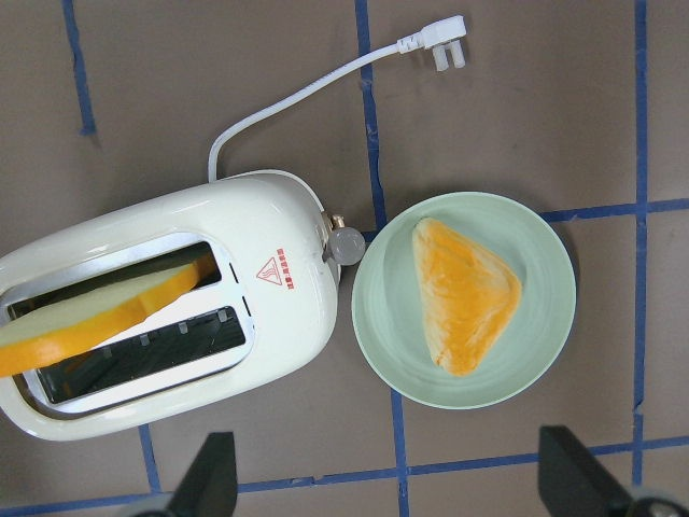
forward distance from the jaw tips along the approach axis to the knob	156 mm.
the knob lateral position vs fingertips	12 mm left.
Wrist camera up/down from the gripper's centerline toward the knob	Up.
